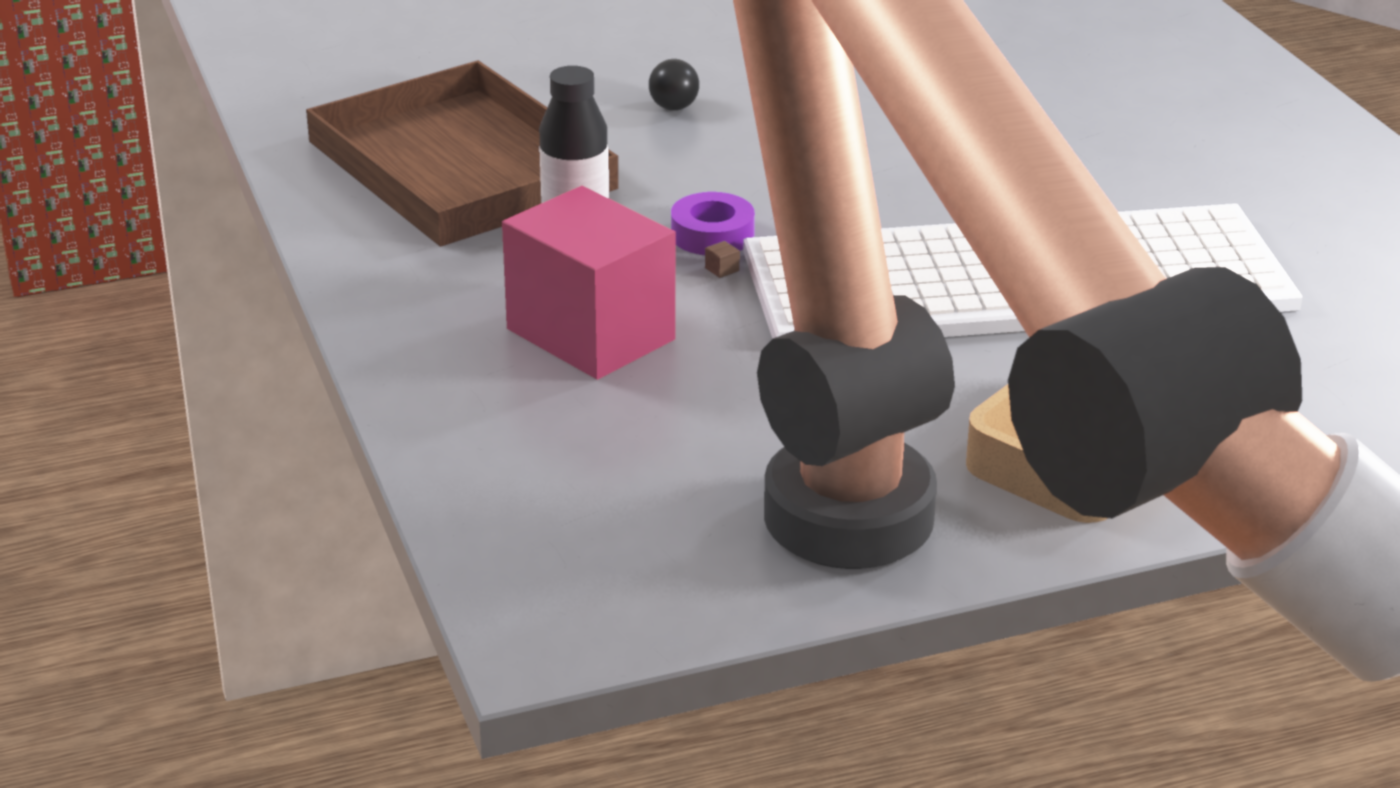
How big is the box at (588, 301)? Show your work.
True span ≈ 12.7 cm
Opposite edges: (588, 188), (588, 374)
Span in the image = 374 − 188 = 186 px
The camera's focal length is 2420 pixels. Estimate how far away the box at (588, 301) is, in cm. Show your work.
Depth = focal length × true span ÷ span in the image = 2420 × 12.7 ÷ 186 = 165.2 cm
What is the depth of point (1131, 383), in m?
0.884
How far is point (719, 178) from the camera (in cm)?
178.6
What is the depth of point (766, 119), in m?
1.310
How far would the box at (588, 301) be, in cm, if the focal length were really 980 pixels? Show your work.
Depth = focal length × true span ÷ span in the image = 980 × 12.7 ÷ 186 = 66.9 cm
